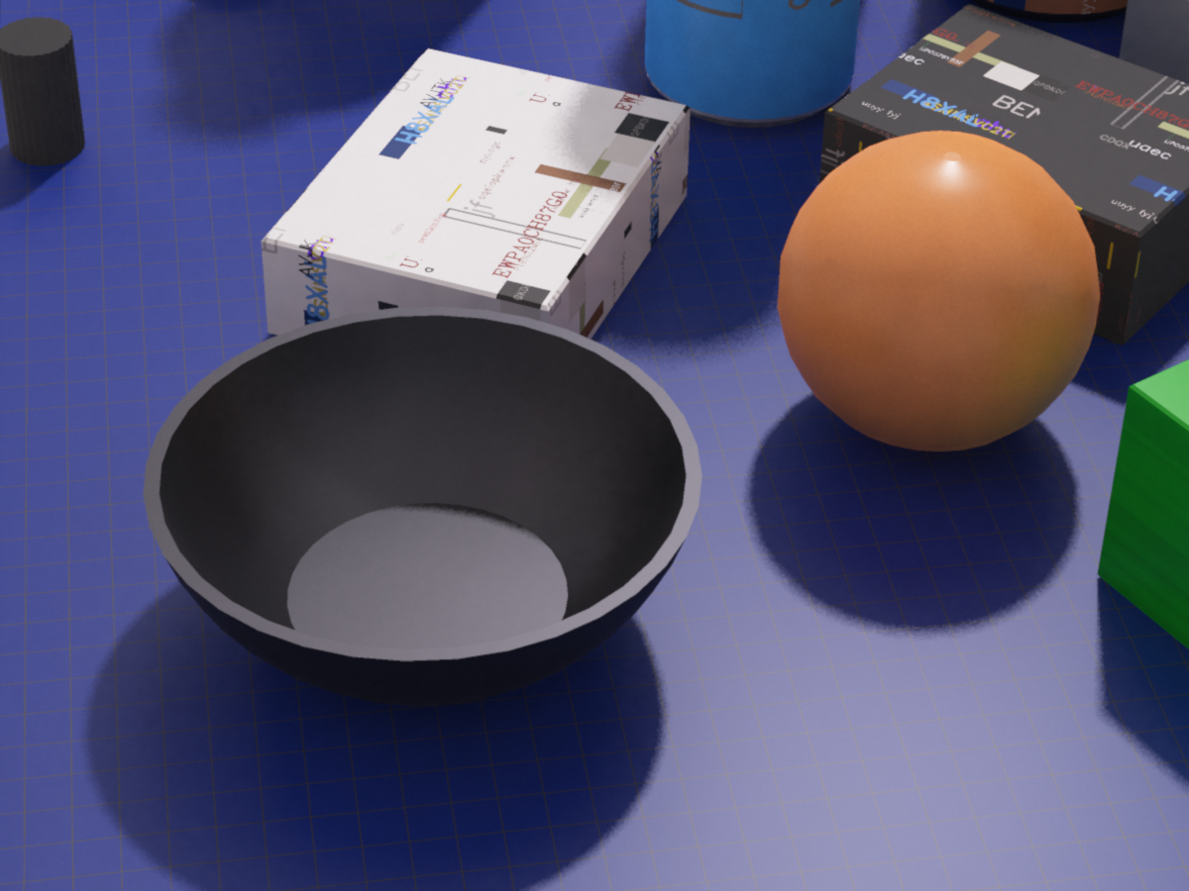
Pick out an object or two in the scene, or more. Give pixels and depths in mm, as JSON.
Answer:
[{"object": "bowl", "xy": [423, 500], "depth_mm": 573}, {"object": "cap", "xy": [41, 91], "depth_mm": 663}]

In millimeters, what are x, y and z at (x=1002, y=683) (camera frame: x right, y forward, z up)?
(79, 539, -46)

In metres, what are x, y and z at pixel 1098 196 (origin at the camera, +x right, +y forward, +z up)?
(0.111, 0.616, 0.055)

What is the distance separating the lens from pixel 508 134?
64.1 centimetres

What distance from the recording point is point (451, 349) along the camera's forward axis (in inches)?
22.54

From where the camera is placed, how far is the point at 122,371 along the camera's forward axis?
61.2cm

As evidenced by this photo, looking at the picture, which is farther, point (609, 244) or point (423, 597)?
point (609, 244)

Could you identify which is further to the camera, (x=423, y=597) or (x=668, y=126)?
(x=668, y=126)

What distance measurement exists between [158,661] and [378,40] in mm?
237

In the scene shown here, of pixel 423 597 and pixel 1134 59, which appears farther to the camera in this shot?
pixel 1134 59

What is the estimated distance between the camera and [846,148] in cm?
64.5

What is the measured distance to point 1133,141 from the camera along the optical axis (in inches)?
24.96

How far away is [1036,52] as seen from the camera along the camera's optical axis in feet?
2.178

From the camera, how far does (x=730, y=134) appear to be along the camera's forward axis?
2.268ft

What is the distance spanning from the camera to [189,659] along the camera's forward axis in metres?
0.541

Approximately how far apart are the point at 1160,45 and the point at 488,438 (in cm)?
23.2

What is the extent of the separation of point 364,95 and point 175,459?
190 mm

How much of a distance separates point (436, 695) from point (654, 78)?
242 mm
